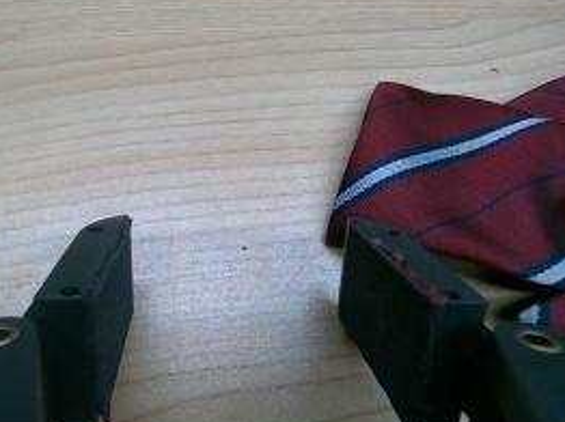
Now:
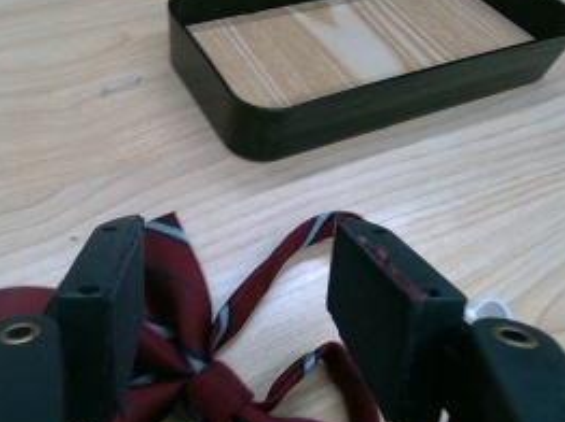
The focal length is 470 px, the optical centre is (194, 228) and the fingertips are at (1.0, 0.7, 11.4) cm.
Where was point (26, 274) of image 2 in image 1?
[445, 89]
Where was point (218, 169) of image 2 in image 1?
out of view
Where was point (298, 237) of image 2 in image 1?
out of view
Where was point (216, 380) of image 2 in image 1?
out of view
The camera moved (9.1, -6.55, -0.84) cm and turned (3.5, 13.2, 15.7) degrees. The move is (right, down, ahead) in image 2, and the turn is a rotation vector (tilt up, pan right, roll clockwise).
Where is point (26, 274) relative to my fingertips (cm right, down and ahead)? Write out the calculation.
Match in image 1: (445, 89)
Lens distortion: small
With the camera's turn undone = (445, 89) rotated by (-3.5, -13.2, -15.7) degrees = (280, 87)
Disparity in x = 280 - 26 = 254 px
Pixels from centre = 280 - 194 = 86 px
Depth = (focal length × move right - pixels from centre × move ahead) / disparity = (470 × 9.1 - 86 × (-0.84)) / 254 = (4277 - (-72.24)) / 254 = 4349.24 / 254 = 17.1 cm
Right of the camera = (x - centre x) × depth / focal length = (26 - 194) × 17.1 / 470 = -6.1 cm
Down from the camera = (y - centre y) × depth / focal length = (274 - 228) × 17.1 / 470 = 1.7 cm
Offset = (right, down, depth) - fingertips = (-6.1, 1.7, 17.1) - (1.0, 0.7, 11.4) = (-7.1, 1.0, 5.7) cm
Between the fingers? no
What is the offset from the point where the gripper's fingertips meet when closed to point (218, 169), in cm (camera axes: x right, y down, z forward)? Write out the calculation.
Match in image 1: out of view, so can't triangulate
Depth ≈ 20.5 cm
Right of the camera = (x - centre x) × depth / focal length = (218 - 194) × 20.5 / 470 = 1.0 cm
Down from the camera = (y - centre y) × depth / focal length = (169 - 228) × 20.5 / 470 = -2.6 cm
Offset = (right, down, depth) - fingertips = (1.0, -2.6, 20.5) - (1.0, 0.7, 11.4) = (0.0, -3.3, 9.1) cm
Between the fingers? no
